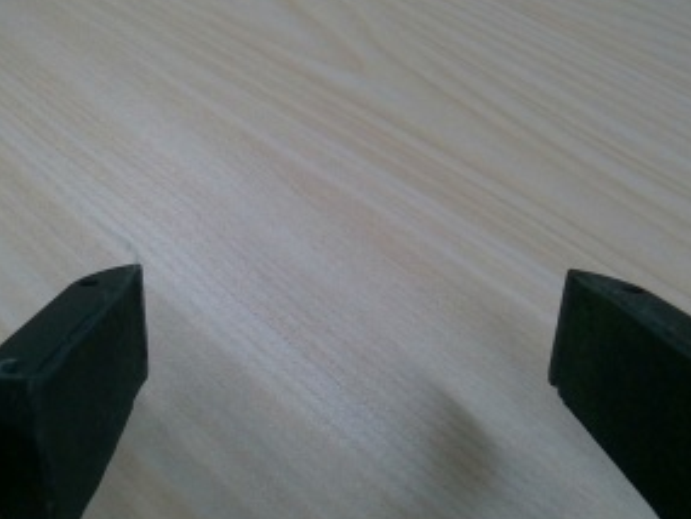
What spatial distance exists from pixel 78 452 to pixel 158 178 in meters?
0.086

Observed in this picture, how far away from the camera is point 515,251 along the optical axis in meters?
0.148

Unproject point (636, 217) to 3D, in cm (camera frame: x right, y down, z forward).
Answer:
(8.6, -1.3, 16.5)

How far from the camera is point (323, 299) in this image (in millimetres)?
128

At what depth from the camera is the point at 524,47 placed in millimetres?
203

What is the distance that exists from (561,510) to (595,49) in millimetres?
174

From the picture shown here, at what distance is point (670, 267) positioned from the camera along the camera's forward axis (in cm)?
15.6

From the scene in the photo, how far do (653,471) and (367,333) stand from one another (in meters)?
0.066

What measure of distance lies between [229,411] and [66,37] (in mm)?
131

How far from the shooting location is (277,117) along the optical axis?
6.20 inches

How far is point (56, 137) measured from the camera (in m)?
0.137

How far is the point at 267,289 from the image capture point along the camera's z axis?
12.6 centimetres

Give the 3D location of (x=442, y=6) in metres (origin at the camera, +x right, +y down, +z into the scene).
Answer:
(0.037, -0.099, 0.209)

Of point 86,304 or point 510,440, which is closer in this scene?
point 86,304

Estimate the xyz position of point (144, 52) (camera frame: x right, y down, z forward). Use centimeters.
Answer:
(-6.4, -6.6, 16.1)

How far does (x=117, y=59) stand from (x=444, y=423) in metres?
0.141

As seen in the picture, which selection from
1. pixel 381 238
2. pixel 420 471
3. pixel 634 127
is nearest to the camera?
pixel 420 471

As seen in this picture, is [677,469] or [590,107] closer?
[677,469]

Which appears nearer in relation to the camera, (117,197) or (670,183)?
(117,197)

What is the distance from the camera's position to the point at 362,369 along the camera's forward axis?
121 millimetres

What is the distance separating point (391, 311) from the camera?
0.130m

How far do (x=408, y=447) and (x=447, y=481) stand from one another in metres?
0.010

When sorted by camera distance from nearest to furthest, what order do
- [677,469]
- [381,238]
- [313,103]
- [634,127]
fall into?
[677,469] → [381,238] → [313,103] → [634,127]
